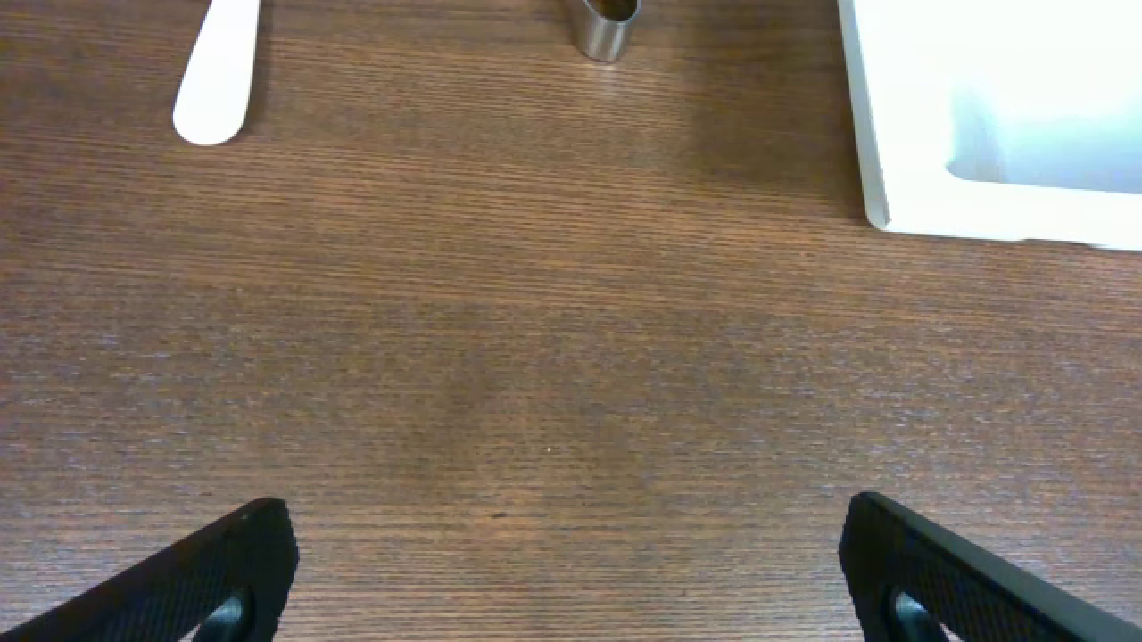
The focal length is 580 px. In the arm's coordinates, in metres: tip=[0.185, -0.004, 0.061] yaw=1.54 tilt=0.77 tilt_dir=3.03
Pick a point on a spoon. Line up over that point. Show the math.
Spoon: at (211, 100)
Going straight down, the gripper lands at: (547, 520)
Gap right in the picture ≈ -0.116 m
Gap up in the picture ≈ 0.130 m
Picture right, in the arm's axes = (cos(yaw), sin(yaw)) = (cos(1.54), sin(1.54)) = (0.031, 1.000)
Picture up, in the arm's axes = (-sin(yaw), cos(yaw)) = (-1.000, 0.031)
Move = gap right × picture right + gap up × picture up = -0.116 × (0.031, 1.000) + 0.130 × (-1.000, 0.031) = (-0.134, -0.112) m
New position = tip + move = (0.185, -0.004) + (-0.134, -0.112) = (0.051, -0.116) m
Distance to move = √((-0.134)² + (-0.112)²) = 0.175 m
Already lined up (within 0.02 m)? 0.175 ≥ 0.02, so no
